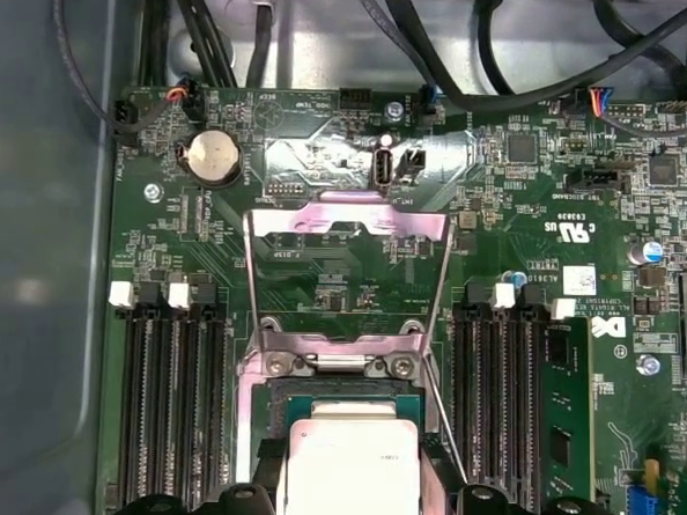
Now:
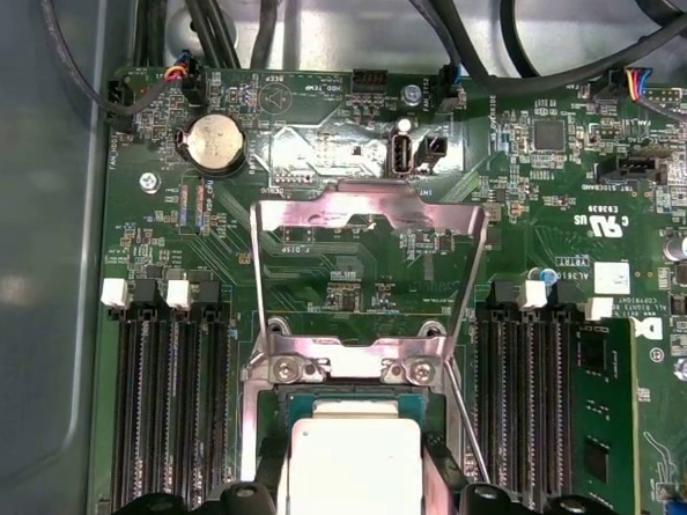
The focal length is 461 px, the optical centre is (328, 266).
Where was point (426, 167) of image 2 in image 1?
[407, 178]
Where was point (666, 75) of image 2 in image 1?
[634, 91]
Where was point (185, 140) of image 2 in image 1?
[186, 154]
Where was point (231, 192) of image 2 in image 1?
[228, 202]
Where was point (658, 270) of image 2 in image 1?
[622, 273]
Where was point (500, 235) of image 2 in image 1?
[475, 241]
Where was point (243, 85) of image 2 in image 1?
[239, 102]
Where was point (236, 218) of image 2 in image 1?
[232, 225]
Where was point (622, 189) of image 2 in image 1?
[590, 198]
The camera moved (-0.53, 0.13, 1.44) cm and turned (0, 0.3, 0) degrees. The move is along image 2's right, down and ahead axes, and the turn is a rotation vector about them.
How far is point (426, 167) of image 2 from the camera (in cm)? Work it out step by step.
Same point in image 1: (407, 178)
Lens distortion: small
Corrected for the turn = (407, 178) rotated by (0, -0.3, 0) degrees = (405, 178)
Shift in x = 405 - 426 = -21 px
Pixels from centre = 405 - 328 = 77 px
Depth = (focal length * move right - pixels from centre * move ahead) / shift = (461 * (-0.53) - 77 * 1.44) / (-21) = (-244.33 - 110.88) / (-21) = -355.21 / (-21) = 16.9 cm
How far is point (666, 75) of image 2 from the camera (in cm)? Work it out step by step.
Same point in image 1: (634, 91)
Lens distortion: small
Corrected for the turn = (634, 91) rotated by (0, -0.3, 0) degrees = (631, 92)
Shift in x = 631 - 666 = -35 px
Pixels from centre = 631 - 328 = 303 px
Depth = (focal length * move right - pixels from centre * move ahead) / shift = (461 * (-0.53) - 303 * 1.44) / (-35) = (-244.33 - 436.32) / (-35) = -680.65 / (-35) = 19.4 cm
